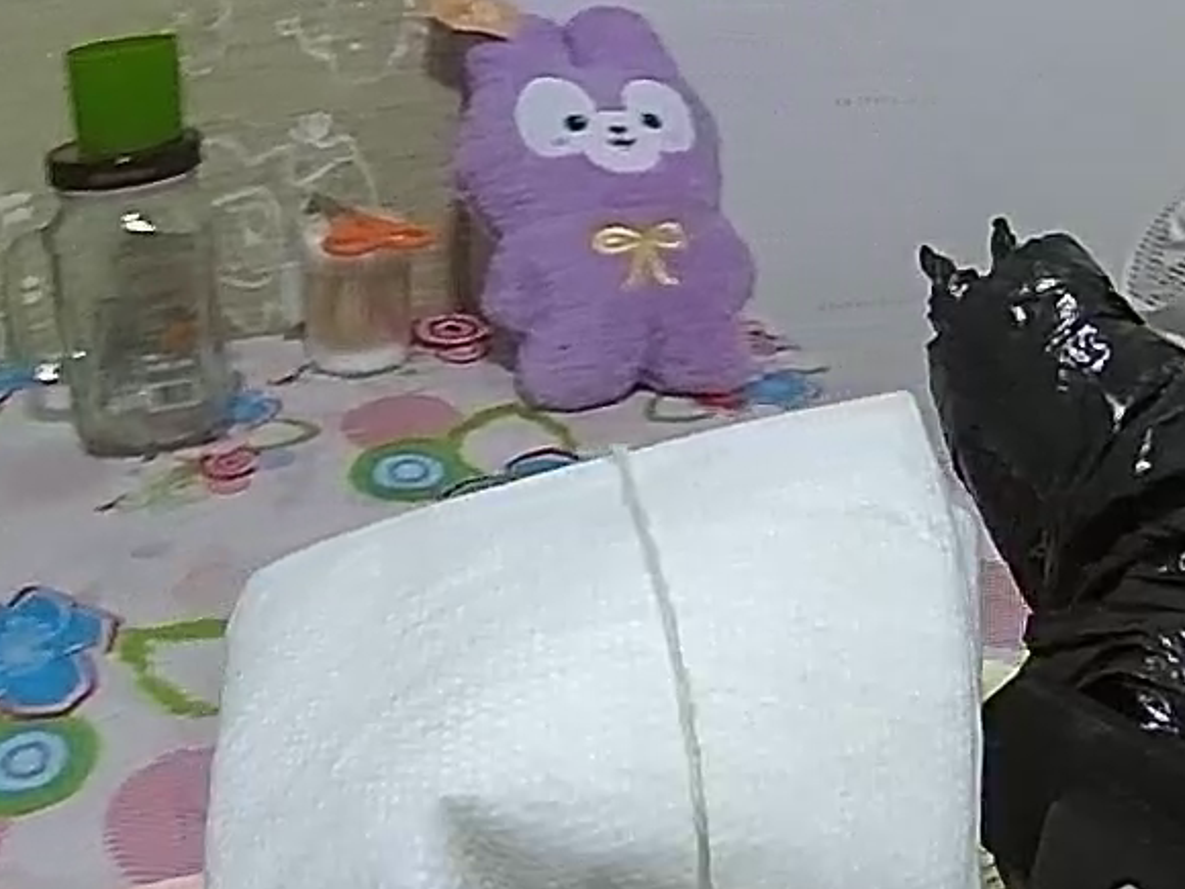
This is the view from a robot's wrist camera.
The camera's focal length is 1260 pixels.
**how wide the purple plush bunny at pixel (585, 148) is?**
11.7 centimetres

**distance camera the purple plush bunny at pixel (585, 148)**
58.2 centimetres

